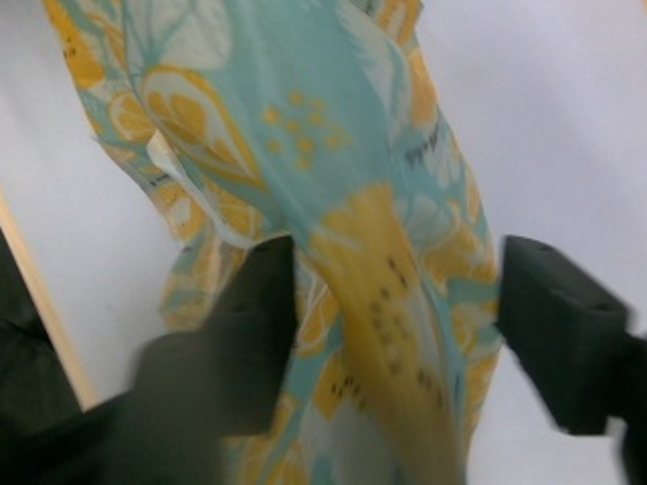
Where along the depth axis is the spot at pixel (496, 199), counting from the camera? -> 32.2 centimeters
How much distance separates the camera from the spot at pixel (122, 201)? -> 33.7 centimeters
Any idea how far the spot at pixel (617, 162) is from the spot at pixel (502, 391)? -> 19.5 centimeters
the camera and the spot at pixel (617, 162) less than 40 centimeters apart? Reply YES or NO. -> YES
